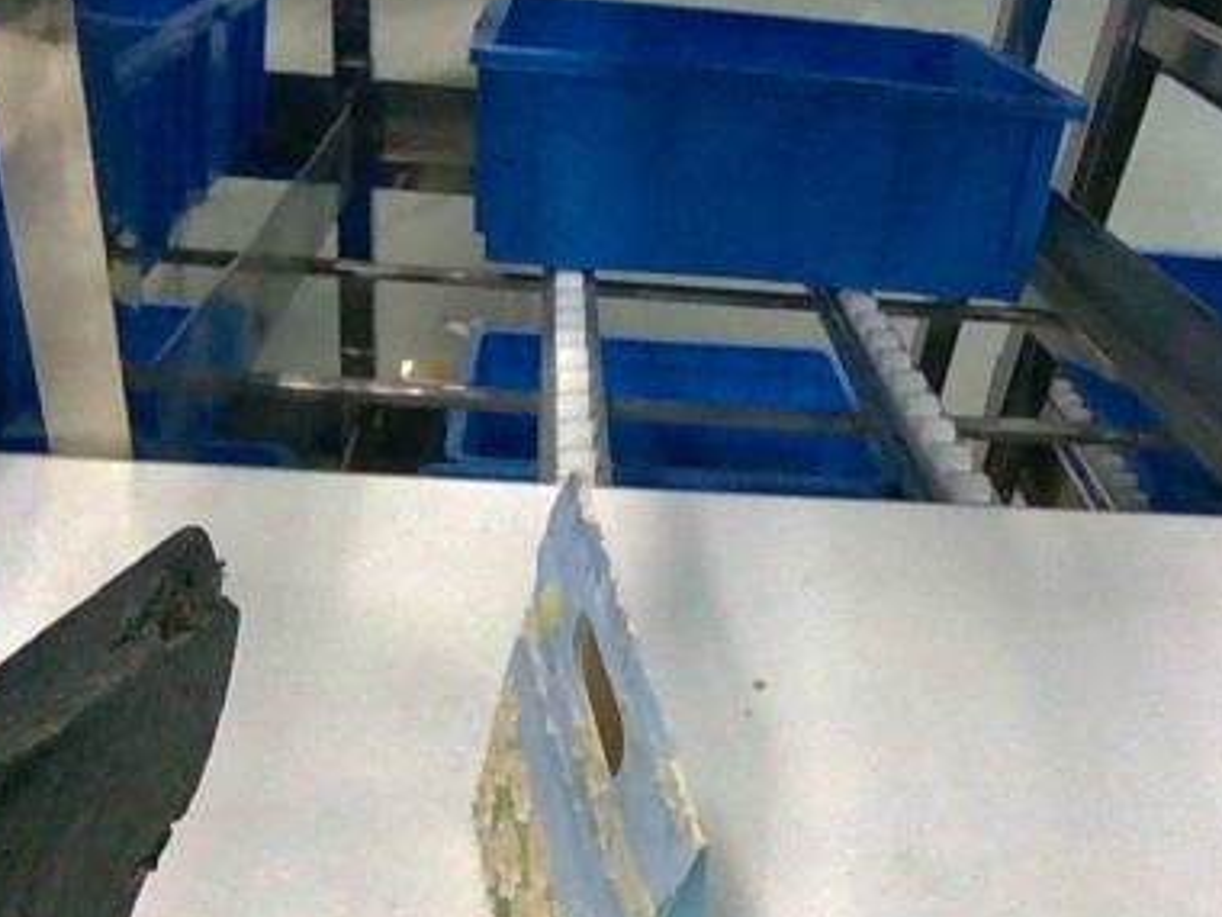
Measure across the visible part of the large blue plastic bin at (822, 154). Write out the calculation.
Physical size ≈ 43.9 cm
Edges: (480, 124), (1050, 175)
Size in the image = √((1050 - 480)² + (175 - 124)²) = 572 px
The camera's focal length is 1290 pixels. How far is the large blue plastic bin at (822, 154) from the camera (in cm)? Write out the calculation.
Depth = focal length · physical size / size in the image = 1290 · 43.9 / 572 = 99.0 cm
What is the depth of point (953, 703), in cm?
51.0
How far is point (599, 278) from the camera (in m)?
1.108
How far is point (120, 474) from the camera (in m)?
0.567
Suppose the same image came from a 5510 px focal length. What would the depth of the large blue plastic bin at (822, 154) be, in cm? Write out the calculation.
Depth = focal length · physical size / size in the image = 5510 · 43.9 / 572 = 422.9 cm
